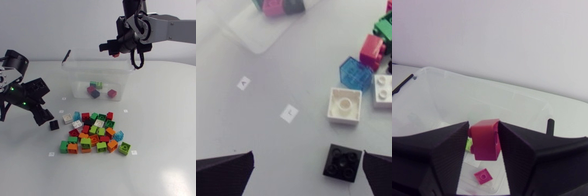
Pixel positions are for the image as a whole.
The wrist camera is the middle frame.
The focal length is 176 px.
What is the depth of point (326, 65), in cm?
21.5
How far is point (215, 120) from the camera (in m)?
0.23
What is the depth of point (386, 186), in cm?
7.4
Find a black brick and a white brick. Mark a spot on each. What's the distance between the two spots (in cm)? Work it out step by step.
Black brick: pixel (342, 162), depth: about 16.1 cm
White brick: pixel (344, 106), depth: about 18.1 cm
Offset in the image plane: about 5.4 cm
Depth offset = 18.1 - 16.1 = 2.0 cm
Total distance = sqrt(offset in the image plane^2 + depth offset^2) = sqrt(5.4^2 + 2.0^2) = 5.8 cm
